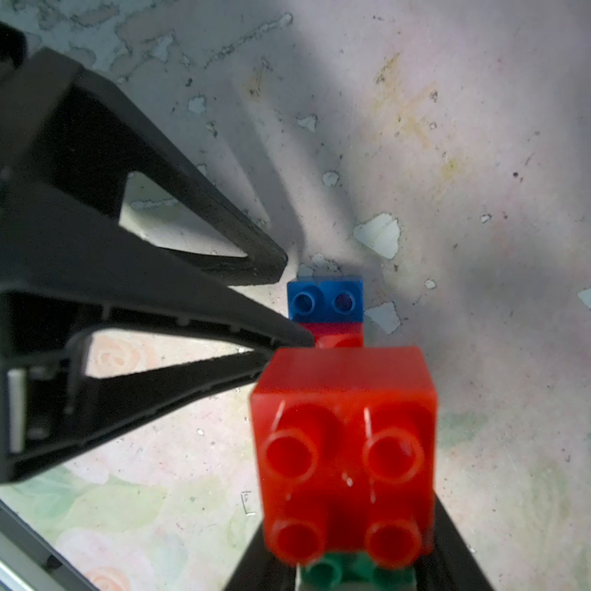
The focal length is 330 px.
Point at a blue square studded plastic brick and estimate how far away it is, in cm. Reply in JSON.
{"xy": [320, 298], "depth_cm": 13.6}
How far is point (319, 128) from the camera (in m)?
0.144
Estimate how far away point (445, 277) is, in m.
0.153
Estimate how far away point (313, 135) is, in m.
0.144
